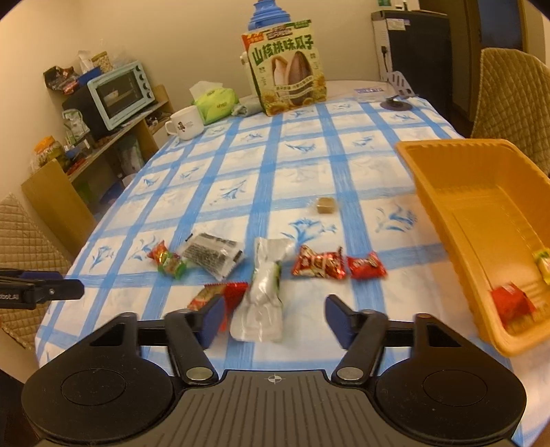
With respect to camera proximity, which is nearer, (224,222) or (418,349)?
(418,349)

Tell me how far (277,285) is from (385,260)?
0.12 metres

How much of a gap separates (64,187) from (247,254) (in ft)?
2.88

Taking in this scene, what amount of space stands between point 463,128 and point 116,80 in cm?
284.3

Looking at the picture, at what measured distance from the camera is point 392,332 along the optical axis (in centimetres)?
7.8

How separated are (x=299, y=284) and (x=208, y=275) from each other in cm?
11.0

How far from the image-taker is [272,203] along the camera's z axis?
365 millimetres

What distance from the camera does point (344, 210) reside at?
1.050ft

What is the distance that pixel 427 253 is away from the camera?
9.56 inches

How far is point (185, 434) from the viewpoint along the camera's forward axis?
0.04 m

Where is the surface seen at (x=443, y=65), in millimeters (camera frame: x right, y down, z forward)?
(716, -729, 726)

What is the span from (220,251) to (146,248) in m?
0.16

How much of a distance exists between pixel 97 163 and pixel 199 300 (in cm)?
147.8

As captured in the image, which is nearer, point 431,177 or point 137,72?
point 431,177

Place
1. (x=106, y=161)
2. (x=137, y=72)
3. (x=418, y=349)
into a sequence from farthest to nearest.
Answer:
(x=106, y=161) > (x=137, y=72) > (x=418, y=349)

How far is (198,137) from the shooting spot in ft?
2.24

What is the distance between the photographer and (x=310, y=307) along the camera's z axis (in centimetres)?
23.7

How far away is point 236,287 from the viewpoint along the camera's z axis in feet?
0.83

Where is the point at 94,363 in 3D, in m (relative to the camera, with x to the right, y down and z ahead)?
(-0.049, 0.034, 0.051)

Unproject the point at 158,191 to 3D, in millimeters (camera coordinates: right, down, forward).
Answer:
(-243, -98, 497)

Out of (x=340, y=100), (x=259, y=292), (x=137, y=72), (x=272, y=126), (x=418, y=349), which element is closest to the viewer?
(x=418, y=349)

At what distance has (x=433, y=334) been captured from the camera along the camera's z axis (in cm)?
7.3
